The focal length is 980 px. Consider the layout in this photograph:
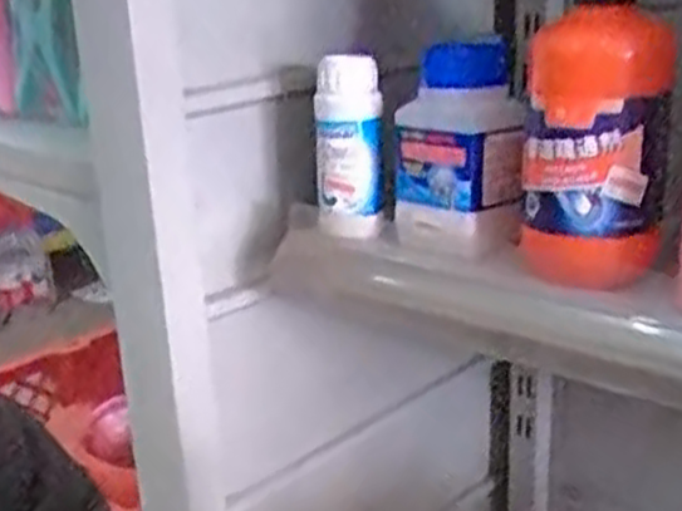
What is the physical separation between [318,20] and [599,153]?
21.9 centimetres

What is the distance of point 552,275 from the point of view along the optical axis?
1.671ft

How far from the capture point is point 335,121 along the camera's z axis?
1.947 feet

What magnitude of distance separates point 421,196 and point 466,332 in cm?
8.3

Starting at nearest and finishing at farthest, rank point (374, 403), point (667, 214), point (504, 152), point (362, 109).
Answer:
point (667, 214), point (504, 152), point (362, 109), point (374, 403)

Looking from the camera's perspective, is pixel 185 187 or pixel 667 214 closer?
pixel 667 214

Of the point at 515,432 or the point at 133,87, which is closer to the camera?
the point at 133,87

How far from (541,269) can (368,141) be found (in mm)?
140

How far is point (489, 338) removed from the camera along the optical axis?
1.755 ft

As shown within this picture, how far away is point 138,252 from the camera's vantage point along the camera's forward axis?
0.576 meters

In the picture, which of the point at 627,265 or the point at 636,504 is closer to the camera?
the point at 627,265

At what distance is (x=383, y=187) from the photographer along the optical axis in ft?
1.934

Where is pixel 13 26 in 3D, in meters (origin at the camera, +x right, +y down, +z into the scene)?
(-0.248, -0.173, 0.742)

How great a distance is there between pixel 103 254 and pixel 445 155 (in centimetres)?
22.3

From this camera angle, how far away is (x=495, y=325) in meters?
0.529

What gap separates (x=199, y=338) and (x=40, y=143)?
7.96 inches

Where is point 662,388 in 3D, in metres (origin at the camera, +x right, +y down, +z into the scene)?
(0.153, 0.063, 0.465)

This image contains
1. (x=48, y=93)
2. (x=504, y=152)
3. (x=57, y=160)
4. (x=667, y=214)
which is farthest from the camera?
(x=48, y=93)

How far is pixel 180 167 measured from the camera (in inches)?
21.58

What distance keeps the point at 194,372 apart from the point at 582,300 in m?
0.236

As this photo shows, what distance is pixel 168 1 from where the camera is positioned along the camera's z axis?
524 mm

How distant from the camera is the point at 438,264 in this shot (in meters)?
0.564

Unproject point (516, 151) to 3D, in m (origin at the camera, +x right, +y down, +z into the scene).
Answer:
(0.092, -0.054, 0.516)
